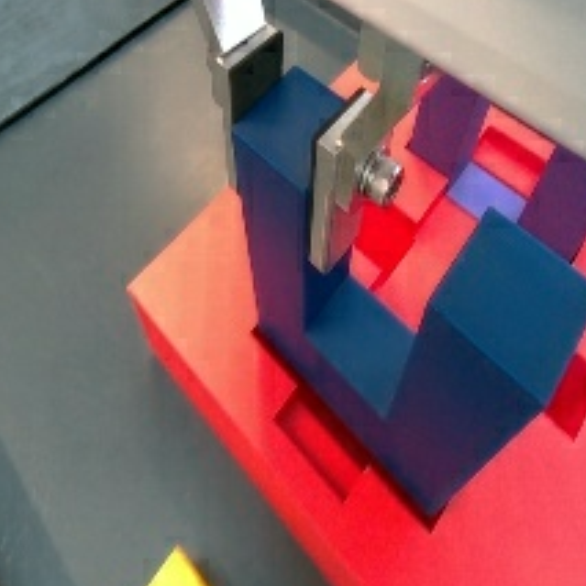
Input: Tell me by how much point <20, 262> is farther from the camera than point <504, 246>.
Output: 17.4cm
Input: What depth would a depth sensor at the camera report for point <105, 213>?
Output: 31.2cm
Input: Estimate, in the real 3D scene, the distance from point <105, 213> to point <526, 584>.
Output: 30.0cm
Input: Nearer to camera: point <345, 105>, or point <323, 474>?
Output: point <345, 105>
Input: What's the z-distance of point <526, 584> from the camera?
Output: 16.9cm
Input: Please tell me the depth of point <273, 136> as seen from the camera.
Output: 13.5cm
